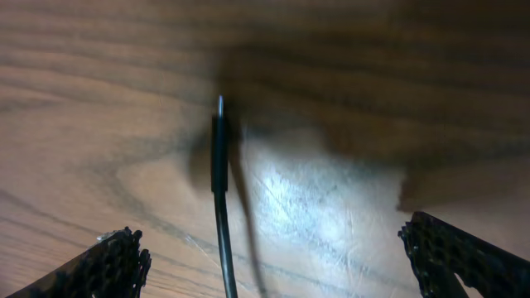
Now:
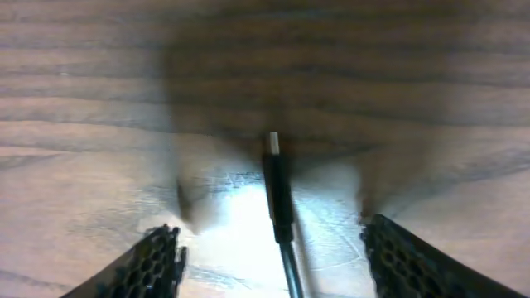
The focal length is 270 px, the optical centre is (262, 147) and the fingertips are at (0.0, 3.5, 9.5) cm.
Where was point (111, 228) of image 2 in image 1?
[97, 171]
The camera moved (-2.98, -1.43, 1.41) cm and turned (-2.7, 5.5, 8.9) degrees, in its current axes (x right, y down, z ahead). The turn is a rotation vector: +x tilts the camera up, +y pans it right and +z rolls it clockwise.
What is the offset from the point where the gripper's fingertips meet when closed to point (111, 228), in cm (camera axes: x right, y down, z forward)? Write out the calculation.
In image 1: (97, 171)
Lens distortion: small
Corrected for the turn = (97, 171) rotated by (2.7, -5.5, -8.9) degrees = (65, 188)
Parallax in x = 65 - 111 = -46 px
Pixels from centre = 65 - 262 = -197 px
Depth = (focal length * move right - pixels from centre * move ahead) / parallax = (270 * (-2.98) - (-197) * 1.41) / (-46) = (-804.6 - (-277.77)) / (-46) = -526.83 / (-46) = 11.5 cm
Right of the camera = (x - centre x) * depth / focal length = (111 - 262) * 11.5 / 270 = -6.4 cm
Down from the camera = (y - centre y) * depth / focal length = (228 - 147) * 11.5 / 270 = 3.5 cm
From the fingertips = (right, down, depth) - fingertips = (-6.4, 3.5, 11.5) - (0.0, 3.5, 9.5) = (-6.4, 0.0, 2.0) cm
Between the fingers? no
